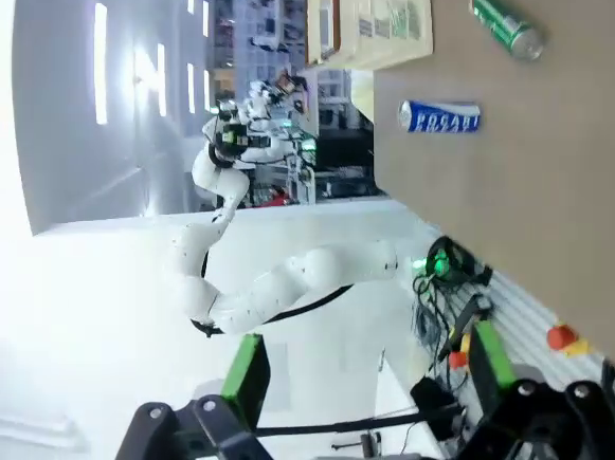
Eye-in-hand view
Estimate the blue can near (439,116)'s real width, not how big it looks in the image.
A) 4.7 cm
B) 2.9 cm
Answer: A) 4.7 cm
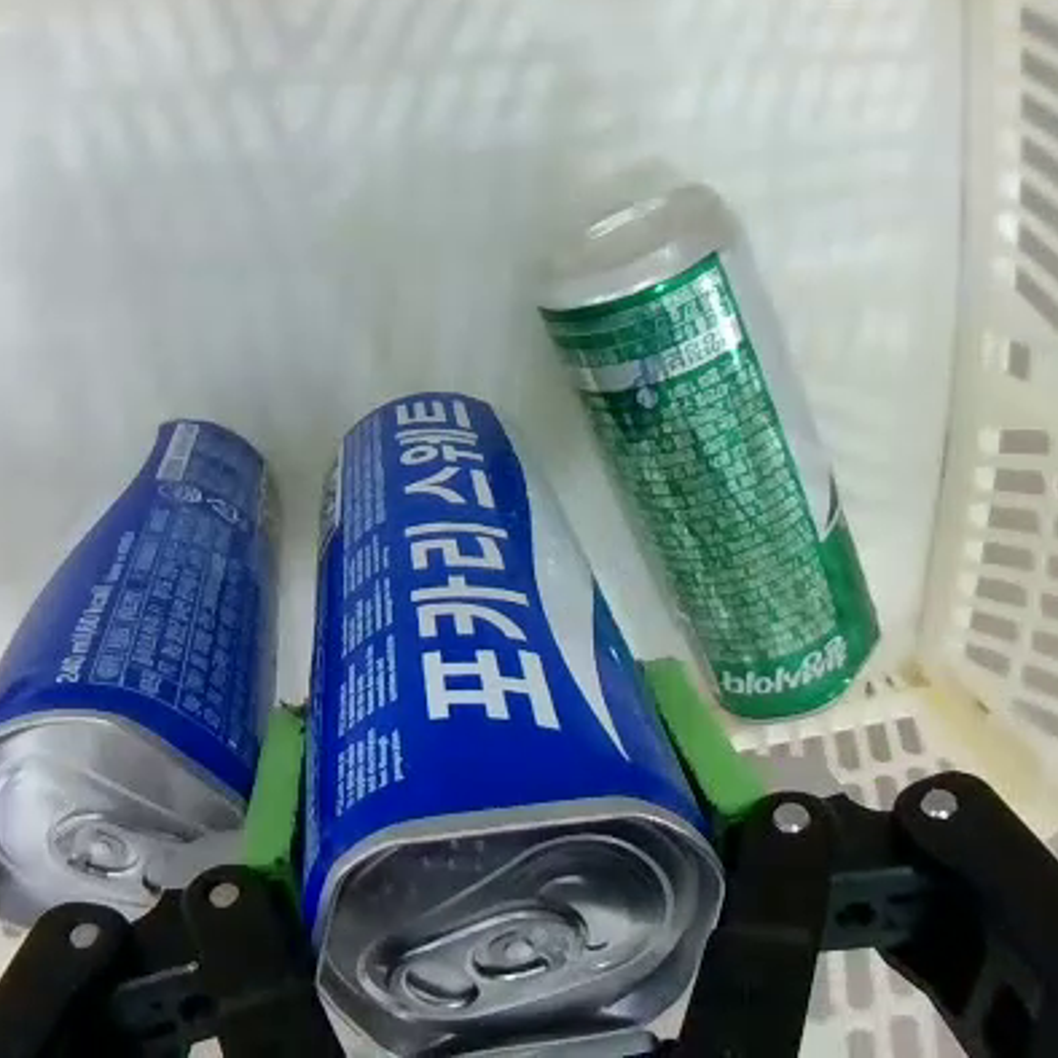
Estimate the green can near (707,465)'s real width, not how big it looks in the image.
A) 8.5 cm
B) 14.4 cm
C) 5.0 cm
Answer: C) 5.0 cm
